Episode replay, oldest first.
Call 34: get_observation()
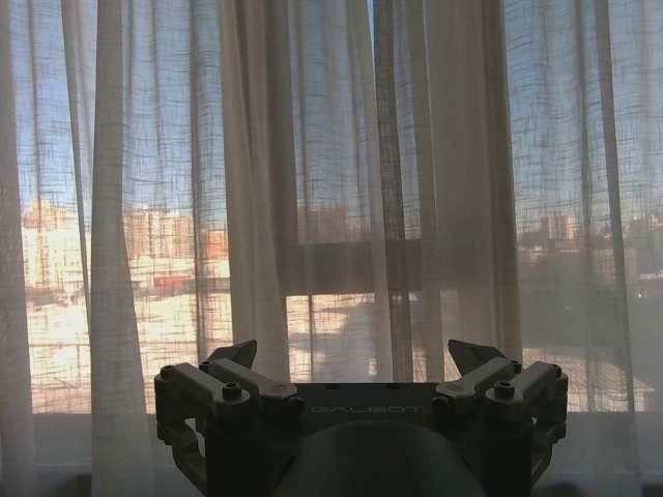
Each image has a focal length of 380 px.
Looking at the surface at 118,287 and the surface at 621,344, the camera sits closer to the surface at 621,344.
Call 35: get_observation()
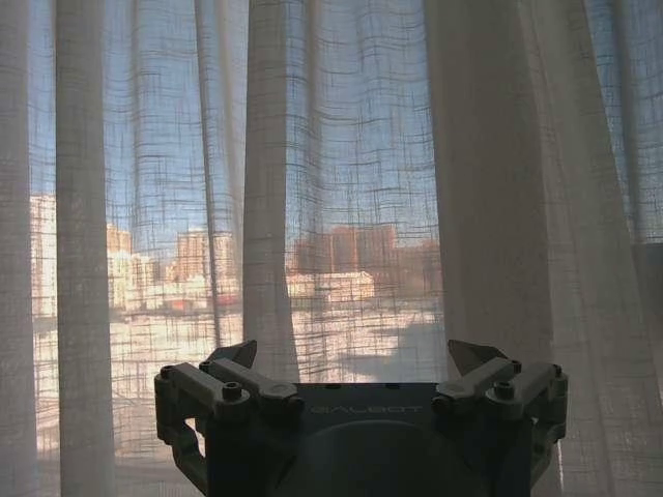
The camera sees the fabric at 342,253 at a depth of 0.547 meters.
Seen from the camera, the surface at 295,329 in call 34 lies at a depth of 0.969 meters.
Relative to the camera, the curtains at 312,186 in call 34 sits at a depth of 1.039 meters.
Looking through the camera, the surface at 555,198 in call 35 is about 0.514 meters away.
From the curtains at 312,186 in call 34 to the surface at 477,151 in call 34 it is 0.435 meters.
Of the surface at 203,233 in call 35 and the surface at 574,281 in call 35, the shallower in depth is the surface at 574,281 in call 35.
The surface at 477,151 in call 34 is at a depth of 0.943 meters.
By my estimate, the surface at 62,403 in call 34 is 1.068 meters from the camera.
